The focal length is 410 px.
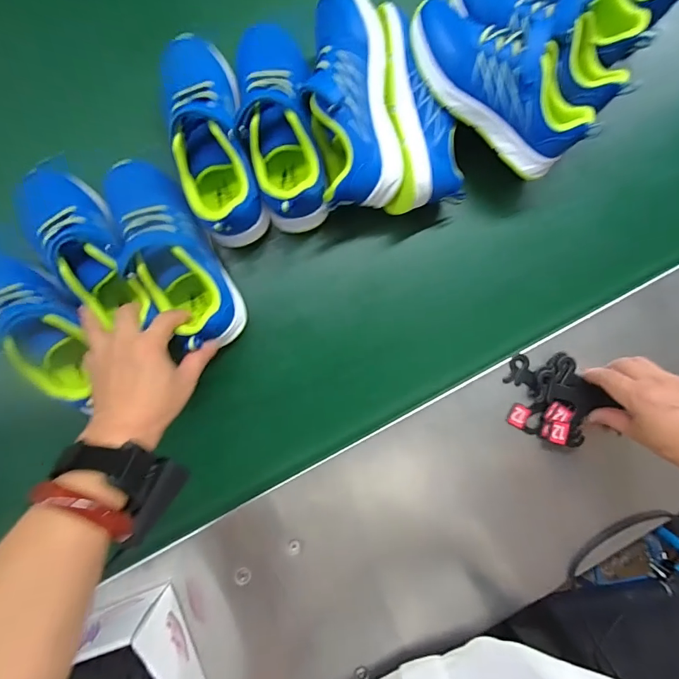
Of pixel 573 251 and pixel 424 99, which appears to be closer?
pixel 424 99

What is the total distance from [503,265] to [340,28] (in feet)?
0.984

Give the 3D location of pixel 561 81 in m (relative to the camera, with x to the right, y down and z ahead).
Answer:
(0.226, -0.262, 0.418)

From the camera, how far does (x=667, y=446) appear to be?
365 millimetres

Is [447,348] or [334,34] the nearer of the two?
[334,34]

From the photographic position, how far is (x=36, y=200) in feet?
1.379

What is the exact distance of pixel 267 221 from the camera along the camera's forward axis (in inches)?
17.49

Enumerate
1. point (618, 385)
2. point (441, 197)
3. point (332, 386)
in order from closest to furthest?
point (618, 385) → point (441, 197) → point (332, 386)

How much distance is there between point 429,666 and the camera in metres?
0.267

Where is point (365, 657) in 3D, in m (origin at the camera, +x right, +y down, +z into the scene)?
(0.028, 0.342, 0.441)

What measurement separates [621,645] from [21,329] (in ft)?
3.022

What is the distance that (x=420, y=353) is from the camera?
1.616 feet

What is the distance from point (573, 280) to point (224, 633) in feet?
1.878

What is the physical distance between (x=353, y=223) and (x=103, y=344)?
280 mm

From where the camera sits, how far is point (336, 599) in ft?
1.658

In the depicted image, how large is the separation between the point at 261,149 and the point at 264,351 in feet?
0.678

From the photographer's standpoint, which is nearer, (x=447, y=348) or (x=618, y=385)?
(x=618, y=385)

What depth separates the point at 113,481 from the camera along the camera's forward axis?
28.3 centimetres

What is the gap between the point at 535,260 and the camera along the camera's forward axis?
1.586 feet

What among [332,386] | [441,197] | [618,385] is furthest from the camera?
[332,386]

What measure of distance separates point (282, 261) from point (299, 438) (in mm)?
202

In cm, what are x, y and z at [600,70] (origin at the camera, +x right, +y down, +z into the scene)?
(27.7, -28.6, 43.5)

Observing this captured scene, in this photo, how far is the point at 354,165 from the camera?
39.0 cm
